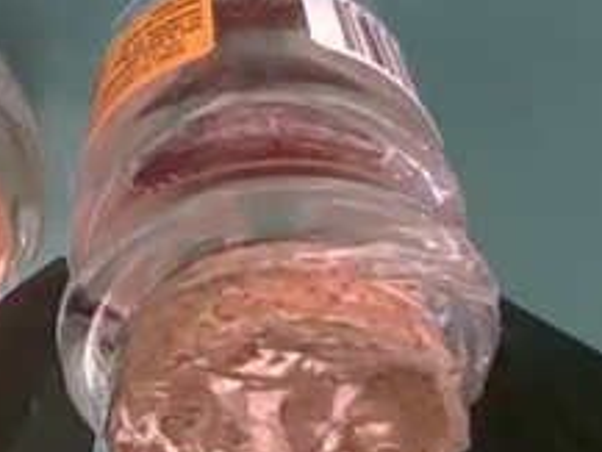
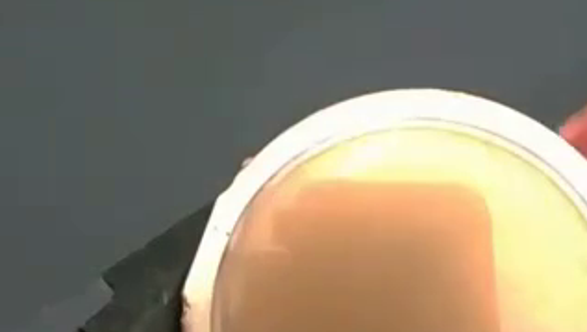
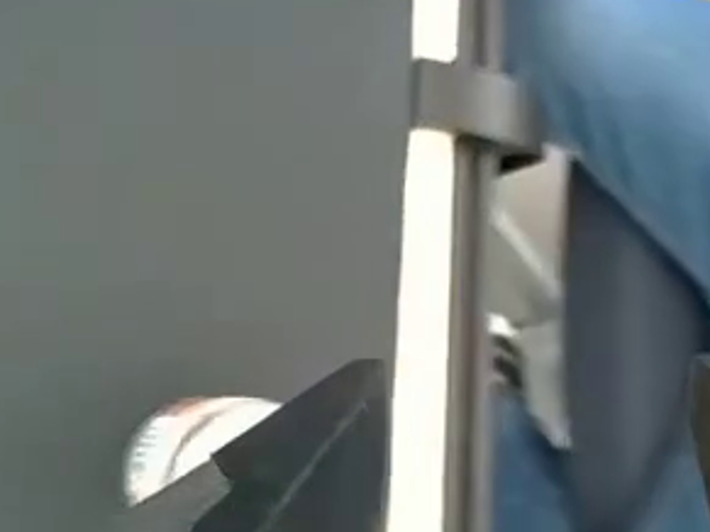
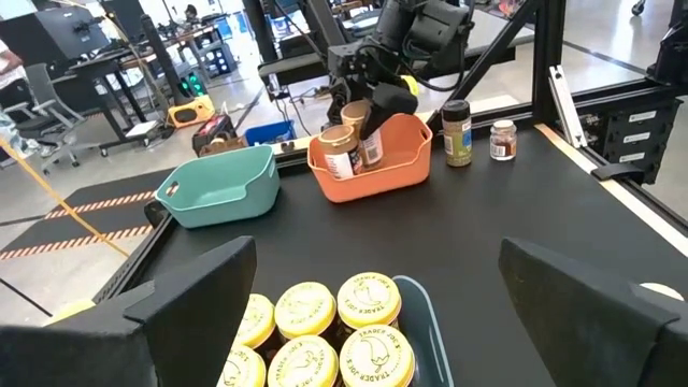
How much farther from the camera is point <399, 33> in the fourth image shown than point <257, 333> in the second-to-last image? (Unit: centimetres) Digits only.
25.8
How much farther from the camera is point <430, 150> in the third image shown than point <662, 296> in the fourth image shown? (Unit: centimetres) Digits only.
21.0
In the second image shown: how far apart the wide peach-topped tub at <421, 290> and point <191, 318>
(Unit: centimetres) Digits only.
2.8
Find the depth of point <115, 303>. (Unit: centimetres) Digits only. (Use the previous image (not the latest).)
22.5
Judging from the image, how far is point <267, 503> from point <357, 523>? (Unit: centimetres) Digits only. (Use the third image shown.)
3.0
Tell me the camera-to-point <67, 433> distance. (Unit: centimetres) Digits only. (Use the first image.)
7.9
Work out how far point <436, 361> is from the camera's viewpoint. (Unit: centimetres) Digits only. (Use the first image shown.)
7.4
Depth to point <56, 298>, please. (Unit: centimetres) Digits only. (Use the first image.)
9.0
